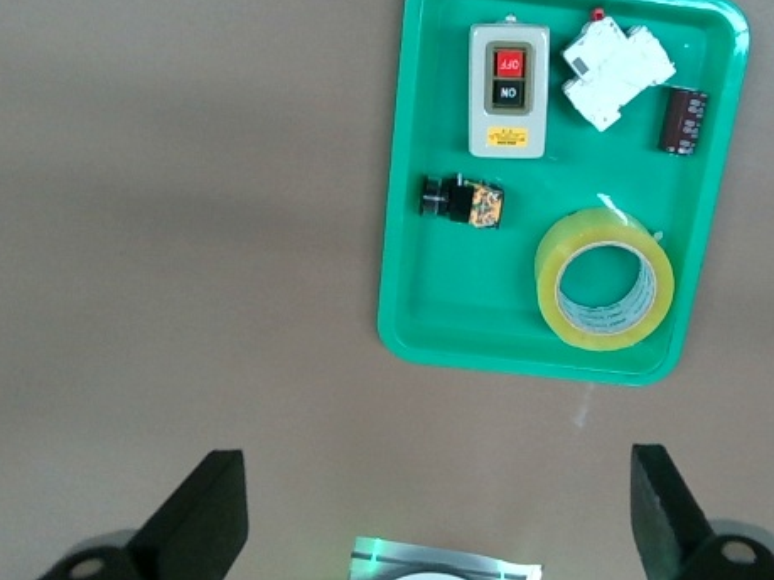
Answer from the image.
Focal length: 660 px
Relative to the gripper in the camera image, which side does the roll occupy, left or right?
right
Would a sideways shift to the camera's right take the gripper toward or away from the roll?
toward
